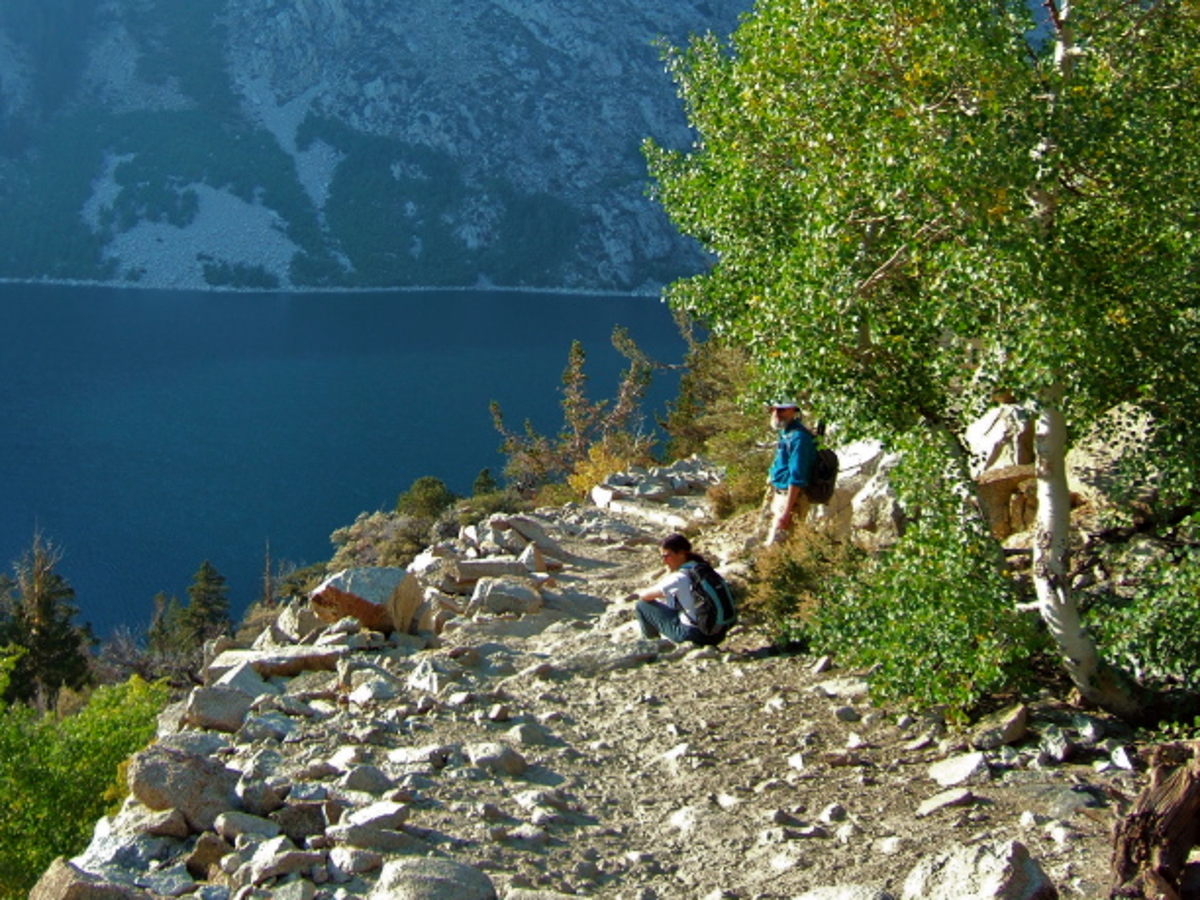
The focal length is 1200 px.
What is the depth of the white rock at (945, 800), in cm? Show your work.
Edges: (914, 813), (974, 796)
Actual size ≈ 32.4 cm
Size in the image = √((974 - 914)² + (813 - 796)²) = 62 px
Distance from the camera = focal length · actual size / size in the image = 1200 · 32.4 / 62 = 627.1 cm
